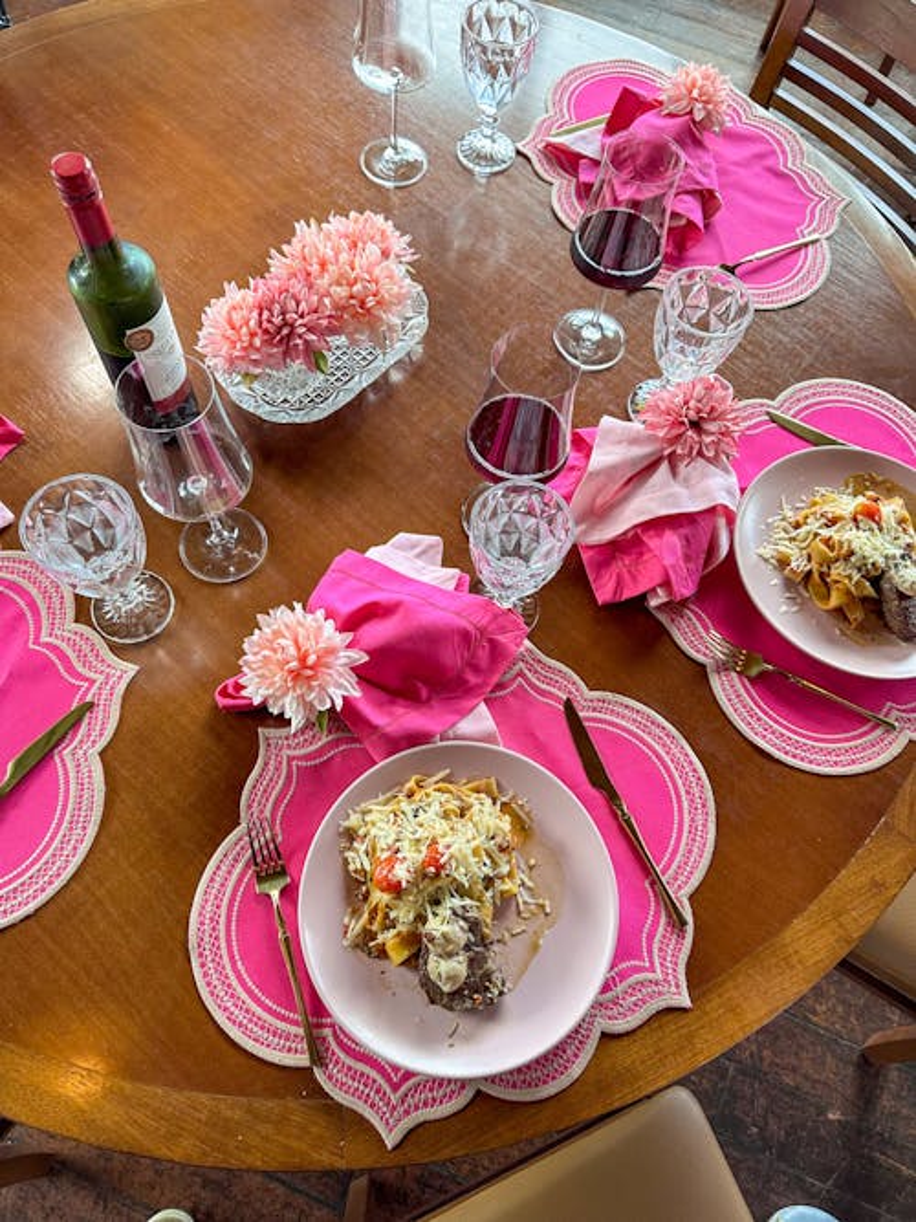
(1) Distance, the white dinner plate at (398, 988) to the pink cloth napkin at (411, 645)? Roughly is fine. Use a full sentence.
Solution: The vector from the white dinner plate at (398, 988) to the pink cloth napkin at (411, 645) has a length of 27 cm.
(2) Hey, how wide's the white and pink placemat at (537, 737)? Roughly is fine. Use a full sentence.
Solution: From the image, the width of the white and pink placemat at (537, 737) is estimated at 43 cm.
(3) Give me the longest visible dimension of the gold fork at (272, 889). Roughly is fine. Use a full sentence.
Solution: Based on the photo, the length of the gold fork at (272, 889) is estimated at 20 cm.
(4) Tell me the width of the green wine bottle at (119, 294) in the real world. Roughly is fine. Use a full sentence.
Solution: To grasp the green wine bottle at (119, 294), the gripper must open about 7 cm.
